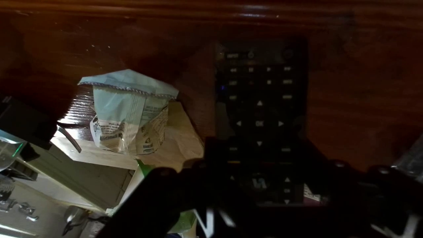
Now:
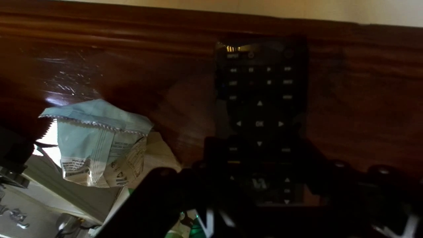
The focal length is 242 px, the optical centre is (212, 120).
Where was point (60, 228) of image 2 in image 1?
[68, 220]
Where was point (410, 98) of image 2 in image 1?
[413, 50]
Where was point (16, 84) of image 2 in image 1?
[47, 60]
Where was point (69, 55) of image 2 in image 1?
[101, 27]
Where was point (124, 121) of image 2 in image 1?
[153, 86]
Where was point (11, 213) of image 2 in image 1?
[20, 206]
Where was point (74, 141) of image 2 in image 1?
[110, 106]
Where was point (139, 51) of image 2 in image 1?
[168, 19]
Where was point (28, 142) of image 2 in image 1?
[51, 122]
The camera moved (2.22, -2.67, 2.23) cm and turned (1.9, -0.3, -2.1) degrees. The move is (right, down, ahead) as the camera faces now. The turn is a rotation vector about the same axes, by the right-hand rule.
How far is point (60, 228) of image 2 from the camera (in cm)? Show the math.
In image 1: (68, 220)
Lens distortion: small
Corrected for the turn = (68, 220) rotated by (-1.9, 0.3, 2.1) degrees = (64, 224)
Parallax in x = 64 - 60 = 4 px, too small to triangulate
Depth by eye ≈ 210.8 cm
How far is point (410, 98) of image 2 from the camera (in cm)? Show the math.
In image 1: (413, 50)
Lens distortion: small
Corrected for the turn = (413, 50) rotated by (-1.9, 0.3, 2.1) degrees = (416, 66)
Parallax in y = 66 - 98 = -32 px
Pixels from centre = 66 - 120 = -54 px
Depth = (focal length * move down - pixels from centre * move ahead) / parallax = (242 * (-2.67) - (-54) * 2.23) / (-32) = (-646.14 - (-120.42)) / (-32) = -525.72 / (-32) = 16.4 cm
